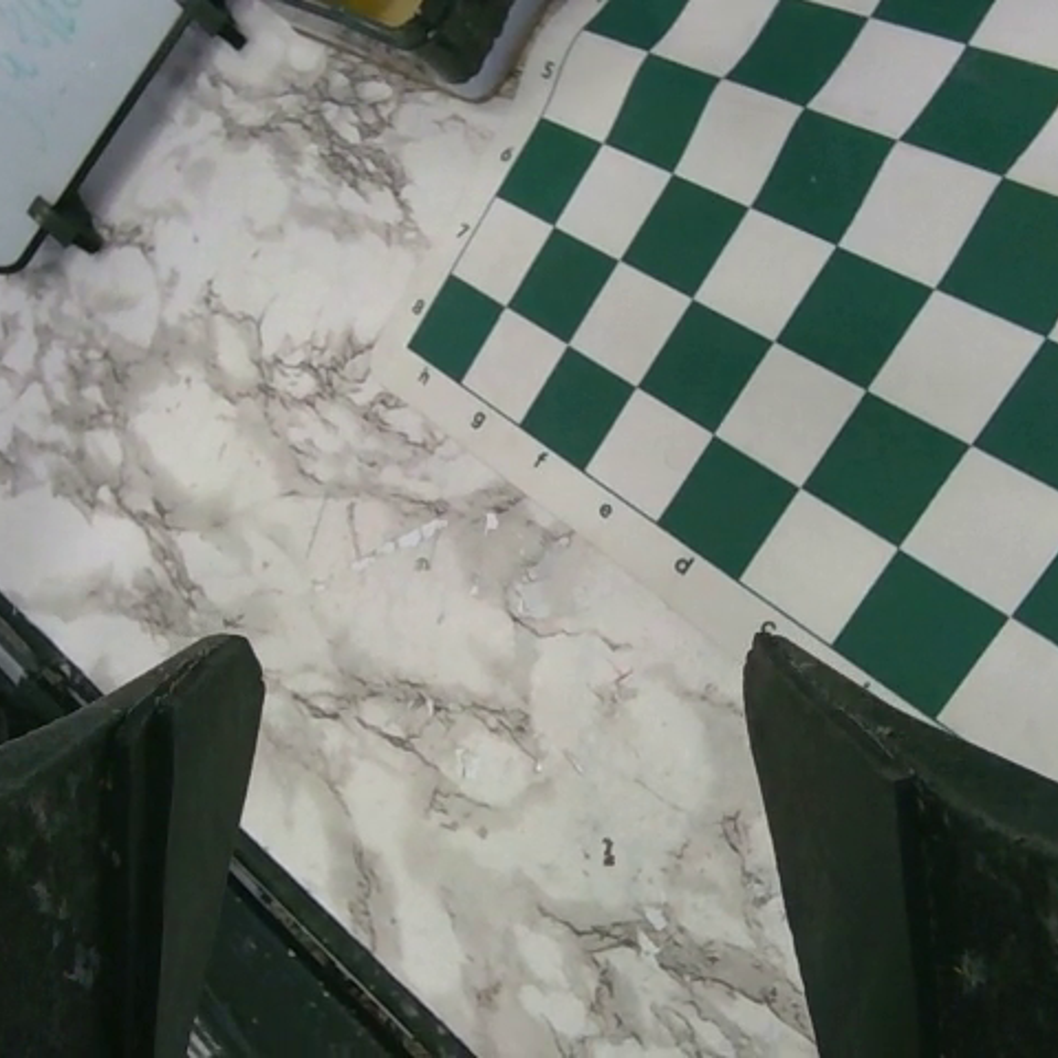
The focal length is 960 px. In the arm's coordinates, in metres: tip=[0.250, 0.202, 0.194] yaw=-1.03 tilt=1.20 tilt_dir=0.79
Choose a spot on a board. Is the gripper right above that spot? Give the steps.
Board: pixel (926, 309)
Going straight down, the gripper lands at: (833, 716)
Offset right in the picture ≈ 0.041 m
Offset up in the picture ≈ 0.123 m
Picture right, in the arm's axes = (cos(yaw), sin(yaw)) = (cos(-1.03), sin(-1.03)) = (0.515, -0.857)
Picture up, in the arm's axes = (-sin(yaw), cos(yaw)) = (0.857, 0.515)
Move = offset right · picture right + offset up · picture up = 0.041 · (0.515, -0.857) + 0.123 · (0.857, 0.515) = (0.127, 0.028) m
Goal = tip + move = (0.250, 0.202) + (0.127, 0.028) = (0.377, 0.230) m
Distance to move = √(0.127² + 0.028²) = 0.130 m
Lined up (within 0.02 m)? 0.130 ≥ 0.02, so no
